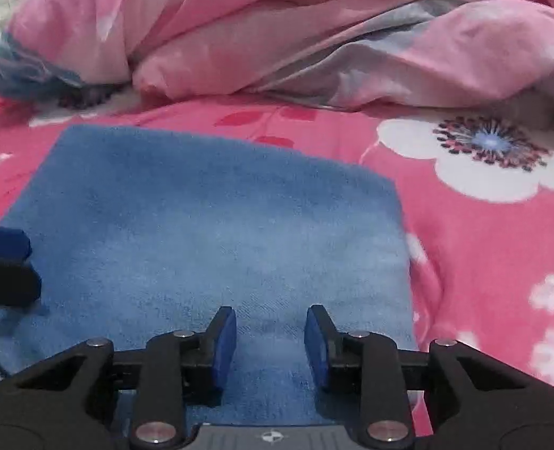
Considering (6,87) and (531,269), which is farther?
(6,87)

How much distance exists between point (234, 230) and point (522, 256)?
0.621 ft

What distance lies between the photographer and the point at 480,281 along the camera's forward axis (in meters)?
0.213

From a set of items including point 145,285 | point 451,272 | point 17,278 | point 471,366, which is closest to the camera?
point 471,366

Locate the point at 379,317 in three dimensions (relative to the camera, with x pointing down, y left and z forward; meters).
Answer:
(0.040, -0.044, 0.166)

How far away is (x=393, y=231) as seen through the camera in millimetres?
217

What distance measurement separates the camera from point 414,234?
0.248m

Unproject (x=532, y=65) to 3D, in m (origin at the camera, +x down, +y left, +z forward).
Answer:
(-0.172, -0.277, 0.341)

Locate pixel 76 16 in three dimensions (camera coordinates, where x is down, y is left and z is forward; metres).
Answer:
(-0.283, 0.271, 0.435)

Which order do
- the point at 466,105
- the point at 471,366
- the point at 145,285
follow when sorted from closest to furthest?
1. the point at 471,366
2. the point at 145,285
3. the point at 466,105

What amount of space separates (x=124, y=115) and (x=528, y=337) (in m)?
0.520

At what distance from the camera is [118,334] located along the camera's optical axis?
0.148 meters

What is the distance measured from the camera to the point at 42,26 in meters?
0.431

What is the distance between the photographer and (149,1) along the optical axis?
1.359ft

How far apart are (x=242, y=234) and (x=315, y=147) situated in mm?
213

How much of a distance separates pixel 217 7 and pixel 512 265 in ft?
1.362

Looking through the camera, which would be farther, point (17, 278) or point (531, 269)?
point (531, 269)

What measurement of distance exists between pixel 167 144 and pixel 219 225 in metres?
0.073

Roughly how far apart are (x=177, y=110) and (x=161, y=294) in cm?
37.0

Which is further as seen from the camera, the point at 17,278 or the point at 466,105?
the point at 466,105

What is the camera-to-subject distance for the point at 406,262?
200 mm

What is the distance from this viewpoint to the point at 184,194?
0.225m

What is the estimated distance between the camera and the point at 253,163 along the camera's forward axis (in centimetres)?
23.9
